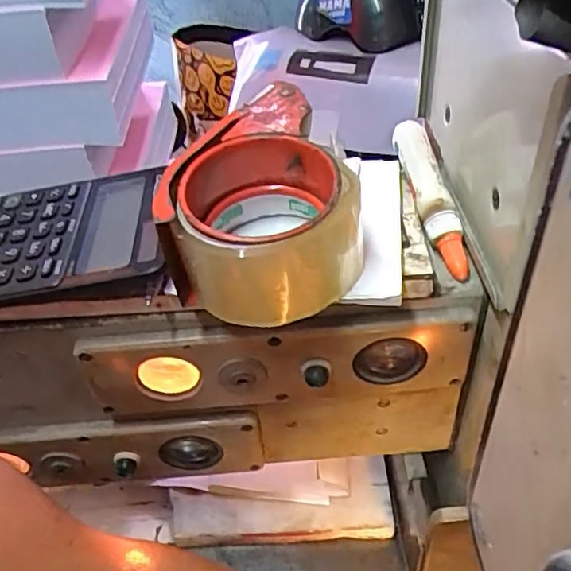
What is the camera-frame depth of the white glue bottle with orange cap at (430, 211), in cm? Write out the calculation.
Opposite edges: (404, 120), (462, 282)
Physical size across the line of sight ≈ 10.2 cm
Size in pixels = √((462 − 404)² + (282 − 120)²) = 172 px
Focal length ≈ 580 px
Depth = focal length × physical size / size in pixels = 580 × 10.2 / 172 = 34.4 cm
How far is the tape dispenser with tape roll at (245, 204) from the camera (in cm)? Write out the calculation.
Opposite edges: (276, 81), (276, 327)
Physical size across the line of sight ≈ 13.1 cm
Size in pixels = 327 − 81 = 246 px
Depth = focal length × physical size / size in pixels = 580 × 13.1 / 246 = 30.9 cm
